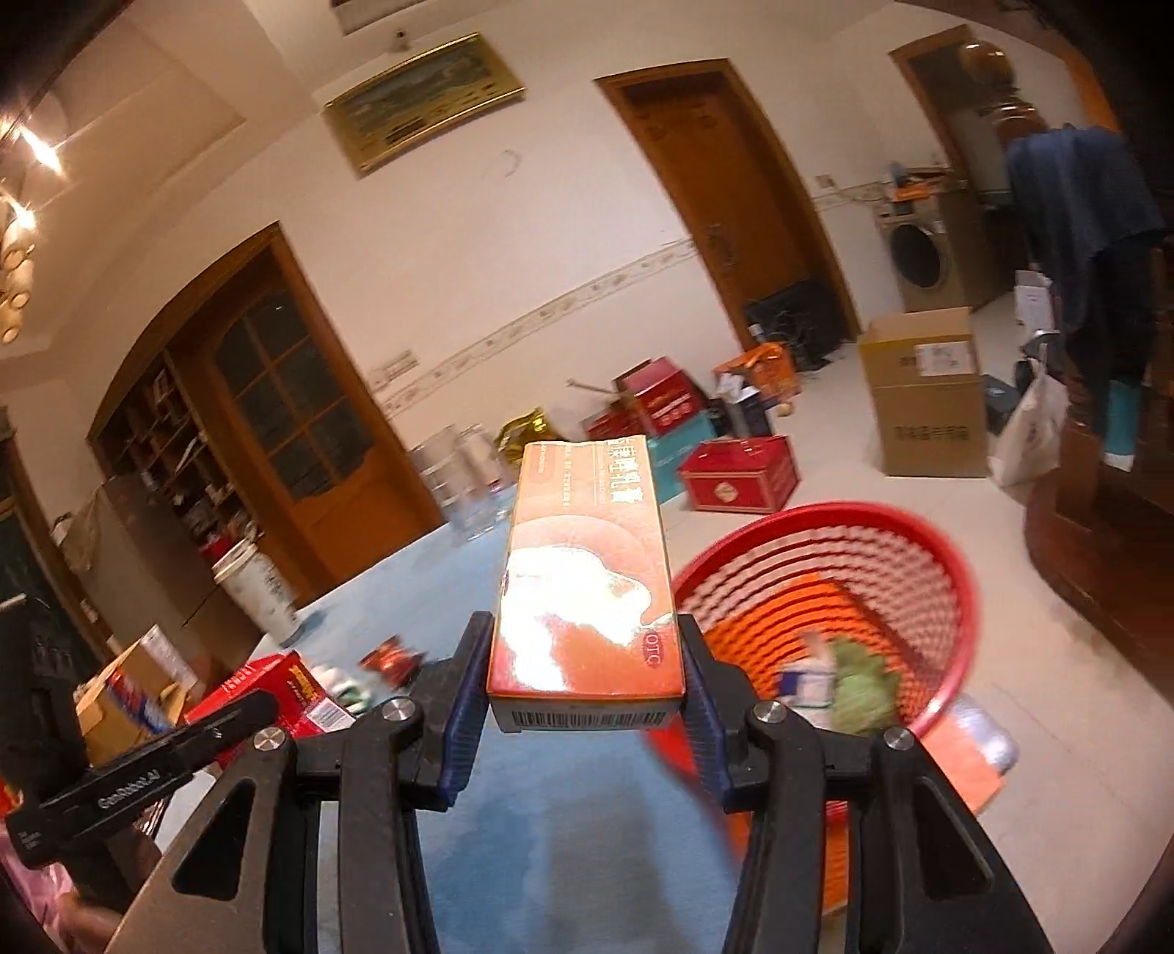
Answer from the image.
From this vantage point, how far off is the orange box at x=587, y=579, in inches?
4.6 inches
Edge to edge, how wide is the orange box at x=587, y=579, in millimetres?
45 millimetres
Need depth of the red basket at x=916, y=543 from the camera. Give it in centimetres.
22.3 centimetres
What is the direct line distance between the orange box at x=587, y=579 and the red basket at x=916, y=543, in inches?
9.2 inches
